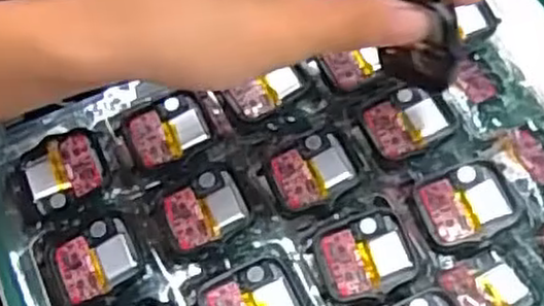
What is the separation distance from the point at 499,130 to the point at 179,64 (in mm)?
185

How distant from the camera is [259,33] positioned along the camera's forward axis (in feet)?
0.901

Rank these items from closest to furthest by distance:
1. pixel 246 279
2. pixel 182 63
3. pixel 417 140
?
1. pixel 182 63
2. pixel 246 279
3. pixel 417 140

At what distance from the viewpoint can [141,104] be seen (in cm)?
37.2

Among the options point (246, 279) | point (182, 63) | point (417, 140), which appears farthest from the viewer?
point (417, 140)

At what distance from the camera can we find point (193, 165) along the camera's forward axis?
359mm

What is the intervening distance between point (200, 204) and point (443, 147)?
122mm

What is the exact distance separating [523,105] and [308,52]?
161 mm

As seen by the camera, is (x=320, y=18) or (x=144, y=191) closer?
(x=320, y=18)

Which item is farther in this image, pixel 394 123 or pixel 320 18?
pixel 394 123

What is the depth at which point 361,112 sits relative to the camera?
0.382 meters

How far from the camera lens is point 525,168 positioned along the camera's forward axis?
0.379 metres

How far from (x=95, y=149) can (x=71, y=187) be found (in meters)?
0.022

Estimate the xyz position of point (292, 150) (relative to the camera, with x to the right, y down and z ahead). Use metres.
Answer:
(0.010, -0.001, 0.367)

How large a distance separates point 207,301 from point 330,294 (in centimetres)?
5.6

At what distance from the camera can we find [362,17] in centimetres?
29.1

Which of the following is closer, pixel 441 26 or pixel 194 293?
pixel 441 26

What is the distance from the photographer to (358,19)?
11.43 inches

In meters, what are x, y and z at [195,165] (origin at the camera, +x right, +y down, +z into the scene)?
(-0.037, 0.006, 0.359)

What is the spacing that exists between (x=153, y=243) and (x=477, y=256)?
0.150m

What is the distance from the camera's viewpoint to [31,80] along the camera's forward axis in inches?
11.52

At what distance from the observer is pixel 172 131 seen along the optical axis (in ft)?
1.202

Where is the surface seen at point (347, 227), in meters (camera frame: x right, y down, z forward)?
(0.035, 0.034, 0.348)
